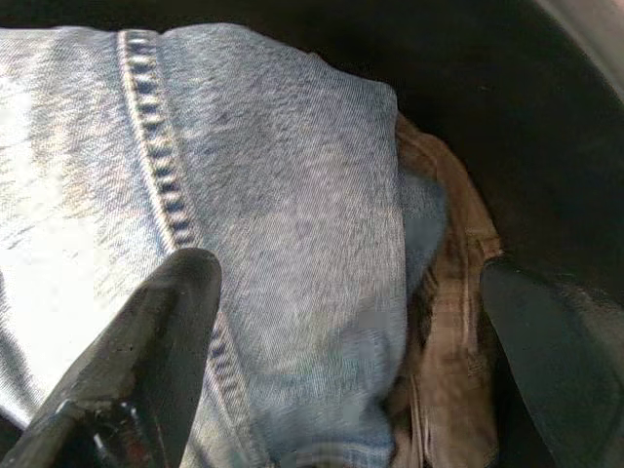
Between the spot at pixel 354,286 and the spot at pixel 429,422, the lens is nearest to the spot at pixel 354,286.
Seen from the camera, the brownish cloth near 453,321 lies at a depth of 7.4in.
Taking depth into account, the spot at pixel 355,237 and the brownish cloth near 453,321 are 2.6in apart.
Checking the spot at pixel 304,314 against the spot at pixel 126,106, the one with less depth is the spot at pixel 126,106.
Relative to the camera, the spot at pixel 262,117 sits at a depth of 6.1in.
